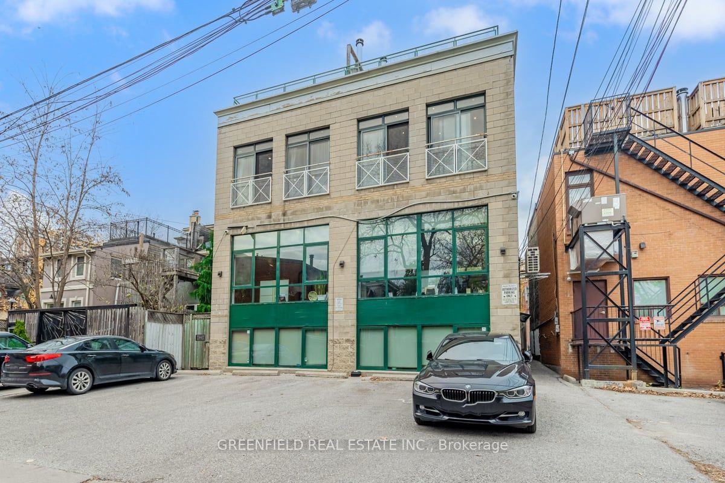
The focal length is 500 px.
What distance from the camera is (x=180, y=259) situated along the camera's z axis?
27.3 meters

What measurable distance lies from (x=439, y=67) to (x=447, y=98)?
3.58 ft

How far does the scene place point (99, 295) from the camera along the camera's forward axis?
29.3m

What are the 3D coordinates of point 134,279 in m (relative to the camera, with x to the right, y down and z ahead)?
(-10.44, 1.76, 22.75)

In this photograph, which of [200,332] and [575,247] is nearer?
[575,247]

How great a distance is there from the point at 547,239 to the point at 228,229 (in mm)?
12420

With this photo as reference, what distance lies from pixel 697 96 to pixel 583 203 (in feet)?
20.5

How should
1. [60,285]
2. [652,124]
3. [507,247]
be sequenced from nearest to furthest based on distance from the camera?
[507,247] → [652,124] → [60,285]

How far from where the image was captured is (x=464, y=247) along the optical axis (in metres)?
14.8

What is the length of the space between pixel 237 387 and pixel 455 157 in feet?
30.1

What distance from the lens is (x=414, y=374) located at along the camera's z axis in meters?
14.5

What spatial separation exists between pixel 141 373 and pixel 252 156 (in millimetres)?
8966

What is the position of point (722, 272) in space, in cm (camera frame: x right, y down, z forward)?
(1073, 93, 1483)

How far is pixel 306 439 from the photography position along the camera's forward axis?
6785 millimetres

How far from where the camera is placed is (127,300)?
2566 centimetres

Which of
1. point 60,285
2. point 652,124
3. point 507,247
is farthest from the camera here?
point 60,285

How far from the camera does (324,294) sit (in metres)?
16.5

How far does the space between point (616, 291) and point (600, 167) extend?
414 centimetres

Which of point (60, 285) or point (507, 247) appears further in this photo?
point (60, 285)

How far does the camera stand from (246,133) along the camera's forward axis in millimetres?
19016

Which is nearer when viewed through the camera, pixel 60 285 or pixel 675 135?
pixel 675 135

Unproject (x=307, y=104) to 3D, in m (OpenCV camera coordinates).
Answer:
(-1.99, -4.95, 17.91)

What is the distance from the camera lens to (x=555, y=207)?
700 inches
